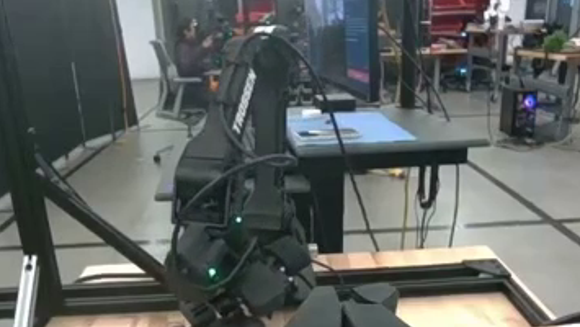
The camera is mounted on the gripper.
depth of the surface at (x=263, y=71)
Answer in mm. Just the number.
738
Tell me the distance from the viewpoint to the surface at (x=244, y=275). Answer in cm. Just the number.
69
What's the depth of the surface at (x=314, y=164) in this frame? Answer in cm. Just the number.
126
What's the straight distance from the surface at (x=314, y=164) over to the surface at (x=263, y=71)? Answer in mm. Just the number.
541
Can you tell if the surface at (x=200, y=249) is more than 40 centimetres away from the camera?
Yes.
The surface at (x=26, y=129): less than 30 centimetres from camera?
No.
